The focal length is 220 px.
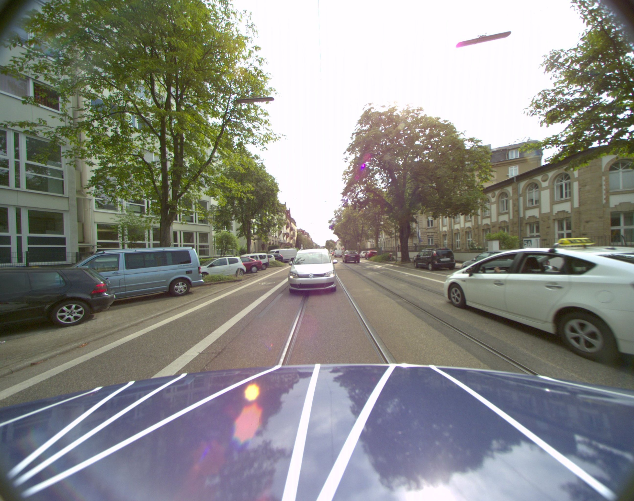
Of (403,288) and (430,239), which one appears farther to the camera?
(430,239)

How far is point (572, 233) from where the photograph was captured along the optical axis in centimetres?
1673

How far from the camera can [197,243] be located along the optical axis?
25046 millimetres

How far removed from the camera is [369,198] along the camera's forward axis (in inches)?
1014

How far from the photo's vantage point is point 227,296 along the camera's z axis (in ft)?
29.9

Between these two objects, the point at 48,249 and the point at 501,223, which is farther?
the point at 501,223

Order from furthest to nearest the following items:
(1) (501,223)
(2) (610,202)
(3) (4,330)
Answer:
1. (1) (501,223)
2. (2) (610,202)
3. (3) (4,330)

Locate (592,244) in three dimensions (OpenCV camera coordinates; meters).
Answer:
(19.14, -0.60, 15.51)

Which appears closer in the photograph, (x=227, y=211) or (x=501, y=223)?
(x=227, y=211)

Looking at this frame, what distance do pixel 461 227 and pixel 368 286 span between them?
26.7 metres

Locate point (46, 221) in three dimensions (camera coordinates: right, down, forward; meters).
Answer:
(-16.05, -1.86, 13.17)

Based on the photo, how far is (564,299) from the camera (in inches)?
122

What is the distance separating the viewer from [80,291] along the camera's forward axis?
5.50 m

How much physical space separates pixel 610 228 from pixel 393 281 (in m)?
17.0

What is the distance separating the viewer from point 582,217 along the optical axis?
1598 cm

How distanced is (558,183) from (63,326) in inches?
1163

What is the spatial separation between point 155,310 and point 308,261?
579 centimetres

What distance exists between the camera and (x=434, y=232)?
4417cm

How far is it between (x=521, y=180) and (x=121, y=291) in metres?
30.0

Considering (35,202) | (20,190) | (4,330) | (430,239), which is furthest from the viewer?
(430,239)

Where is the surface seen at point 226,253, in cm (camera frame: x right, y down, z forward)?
(-1267, 0, 3076)

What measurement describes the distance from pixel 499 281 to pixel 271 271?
57.9 ft

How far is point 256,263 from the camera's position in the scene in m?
18.6
